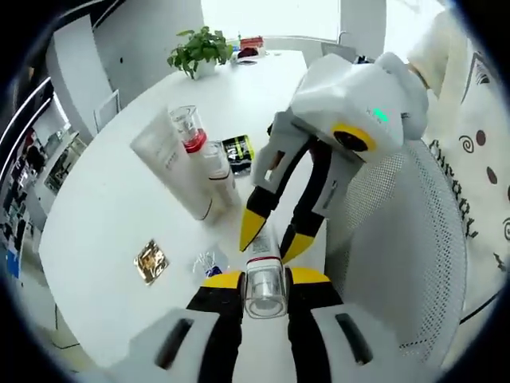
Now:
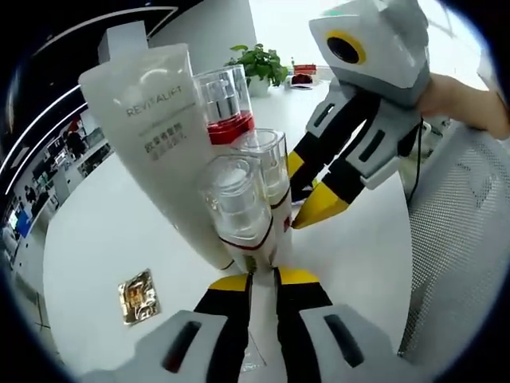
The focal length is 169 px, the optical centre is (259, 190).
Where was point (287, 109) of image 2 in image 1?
[232, 90]
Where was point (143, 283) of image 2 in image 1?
[151, 249]
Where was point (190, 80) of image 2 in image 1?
[174, 126]
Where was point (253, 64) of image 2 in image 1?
[199, 48]
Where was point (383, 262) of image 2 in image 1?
hidden
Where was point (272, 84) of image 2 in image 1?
[218, 63]
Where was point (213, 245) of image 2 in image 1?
[196, 204]
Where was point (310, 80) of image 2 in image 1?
[256, 53]
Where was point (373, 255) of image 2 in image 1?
[294, 200]
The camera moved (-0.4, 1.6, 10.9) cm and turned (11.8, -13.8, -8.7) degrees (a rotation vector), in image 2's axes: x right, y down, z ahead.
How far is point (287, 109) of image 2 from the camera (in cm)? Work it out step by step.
Same point in image 1: (232, 90)
Lens distortion: too large to triangulate
Depth ≈ 54.5 cm
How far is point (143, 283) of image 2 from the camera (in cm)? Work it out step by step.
Same point in image 1: (151, 249)
Lens distortion: too large to triangulate
Depth ≈ 14.6 cm
